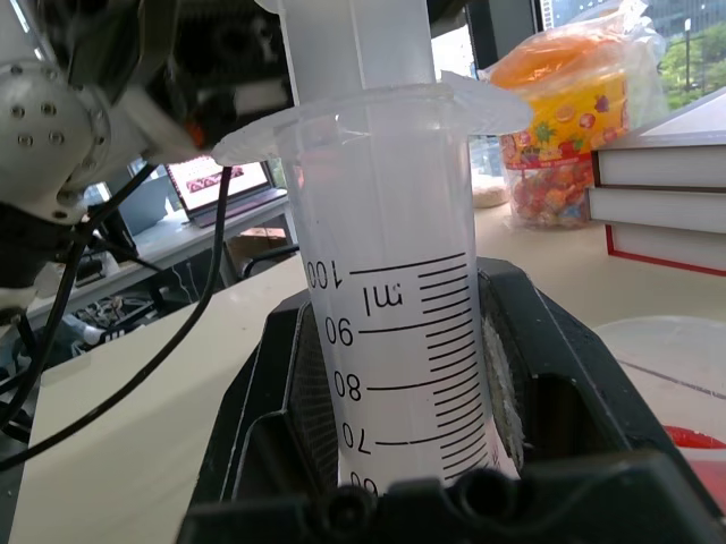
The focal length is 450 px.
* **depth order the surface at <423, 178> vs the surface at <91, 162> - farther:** the surface at <91, 162>
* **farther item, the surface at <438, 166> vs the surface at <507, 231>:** the surface at <507, 231>
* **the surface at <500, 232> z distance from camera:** 51.6 cm
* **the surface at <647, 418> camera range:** 6.2 cm
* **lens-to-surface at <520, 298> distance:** 7.3 cm
